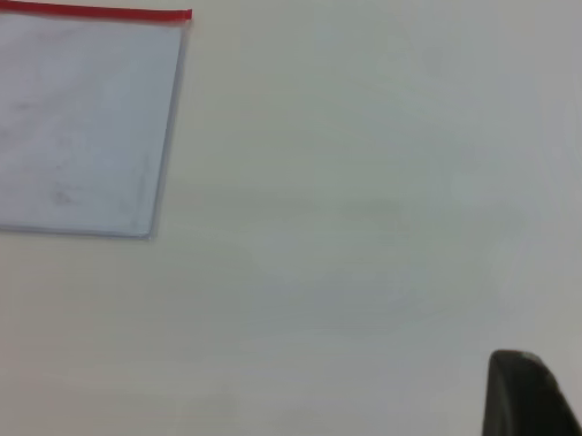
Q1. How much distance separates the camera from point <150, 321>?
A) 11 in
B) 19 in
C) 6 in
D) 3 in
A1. B)

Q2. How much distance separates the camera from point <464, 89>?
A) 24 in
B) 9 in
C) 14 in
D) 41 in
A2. A)

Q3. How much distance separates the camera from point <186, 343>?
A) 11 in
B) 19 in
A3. B)

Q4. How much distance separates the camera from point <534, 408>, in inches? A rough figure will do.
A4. 4 in

